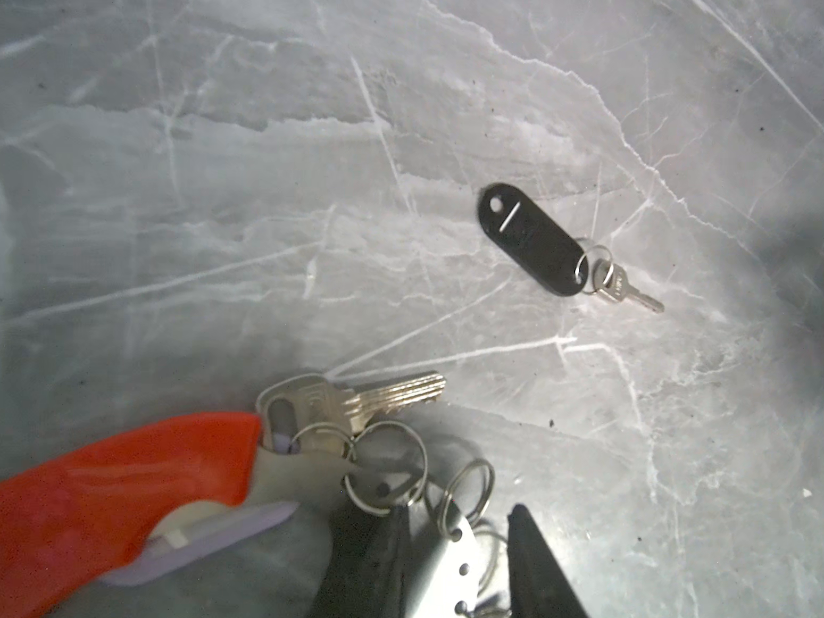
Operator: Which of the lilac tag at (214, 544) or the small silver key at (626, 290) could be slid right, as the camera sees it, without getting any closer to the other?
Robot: The small silver key
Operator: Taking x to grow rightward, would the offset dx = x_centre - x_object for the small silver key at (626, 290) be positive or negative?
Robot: Negative
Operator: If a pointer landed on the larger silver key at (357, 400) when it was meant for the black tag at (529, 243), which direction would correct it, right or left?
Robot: Right
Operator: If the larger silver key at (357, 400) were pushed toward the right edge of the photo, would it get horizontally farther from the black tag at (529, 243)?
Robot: No
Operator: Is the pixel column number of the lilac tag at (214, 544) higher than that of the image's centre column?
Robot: No
